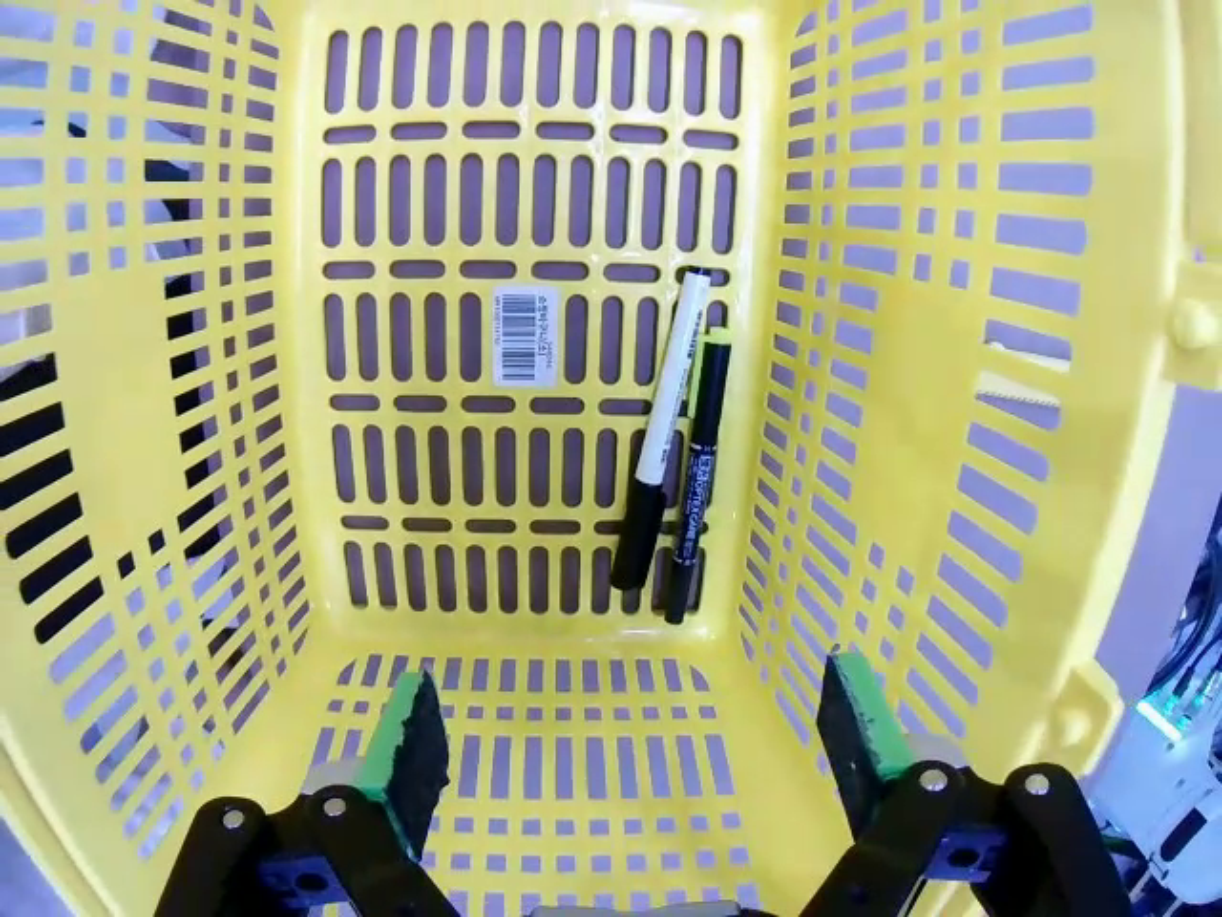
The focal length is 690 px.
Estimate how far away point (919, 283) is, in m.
0.171
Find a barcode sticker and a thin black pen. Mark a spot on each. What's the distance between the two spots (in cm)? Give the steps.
Barcode sticker: pixel (526, 337), depth ≈ 26.6 cm
Thin black pen: pixel (699, 480), depth ≈ 28.9 cm
Difference across the image ≈ 9.1 cm
Depth difference = 28.9 − 26.6 = 2.3 cm
Total distance = √(difference across the image² + depth difference²) = √(9.1² + 2.3²) = 9.4 cm
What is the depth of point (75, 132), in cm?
11.8
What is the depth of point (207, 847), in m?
0.085
